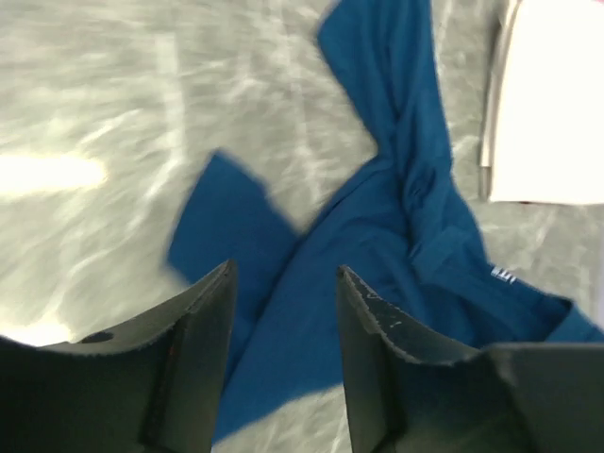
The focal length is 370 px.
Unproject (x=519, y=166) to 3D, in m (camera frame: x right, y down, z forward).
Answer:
(0.247, -0.071, 0.414)

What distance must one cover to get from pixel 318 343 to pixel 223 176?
0.558 ft

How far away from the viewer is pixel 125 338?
0.244 ft

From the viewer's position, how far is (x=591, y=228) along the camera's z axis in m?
0.553

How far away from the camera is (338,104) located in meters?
0.349

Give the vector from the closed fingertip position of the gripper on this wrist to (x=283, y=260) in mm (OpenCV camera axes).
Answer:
(-9, 11, 183)

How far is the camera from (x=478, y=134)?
0.433 meters

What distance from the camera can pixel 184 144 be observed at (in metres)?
0.294

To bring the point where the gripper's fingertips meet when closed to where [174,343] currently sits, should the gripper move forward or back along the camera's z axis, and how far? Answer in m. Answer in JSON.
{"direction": "back", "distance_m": 0.073}

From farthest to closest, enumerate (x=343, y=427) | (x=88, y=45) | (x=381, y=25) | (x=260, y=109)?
(x=343, y=427) → (x=381, y=25) → (x=260, y=109) → (x=88, y=45)

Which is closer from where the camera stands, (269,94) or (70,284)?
(70,284)

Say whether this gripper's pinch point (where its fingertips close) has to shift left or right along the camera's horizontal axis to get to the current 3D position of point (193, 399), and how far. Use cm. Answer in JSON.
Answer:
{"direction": "left", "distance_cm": 2.0}

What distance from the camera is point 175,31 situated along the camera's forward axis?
0.928 ft

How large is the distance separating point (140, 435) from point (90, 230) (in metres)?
0.243

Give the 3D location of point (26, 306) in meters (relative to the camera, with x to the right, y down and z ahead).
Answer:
(-0.194, 0.055, 0.258)

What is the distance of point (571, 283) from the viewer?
0.544 meters

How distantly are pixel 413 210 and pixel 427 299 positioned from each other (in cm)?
10.2

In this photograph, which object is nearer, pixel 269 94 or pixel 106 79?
pixel 106 79

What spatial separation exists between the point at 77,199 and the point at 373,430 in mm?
268

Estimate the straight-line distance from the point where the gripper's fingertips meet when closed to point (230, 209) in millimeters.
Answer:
173

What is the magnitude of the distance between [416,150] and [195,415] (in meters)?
0.314

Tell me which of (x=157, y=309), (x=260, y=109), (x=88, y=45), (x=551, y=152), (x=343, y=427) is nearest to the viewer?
(x=157, y=309)

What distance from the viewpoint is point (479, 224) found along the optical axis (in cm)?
44.7

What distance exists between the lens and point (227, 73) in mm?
303

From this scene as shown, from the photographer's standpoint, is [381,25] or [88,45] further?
[381,25]

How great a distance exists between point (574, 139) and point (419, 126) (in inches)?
8.72

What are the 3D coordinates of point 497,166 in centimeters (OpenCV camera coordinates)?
(22.0, -7.0, 40.9)
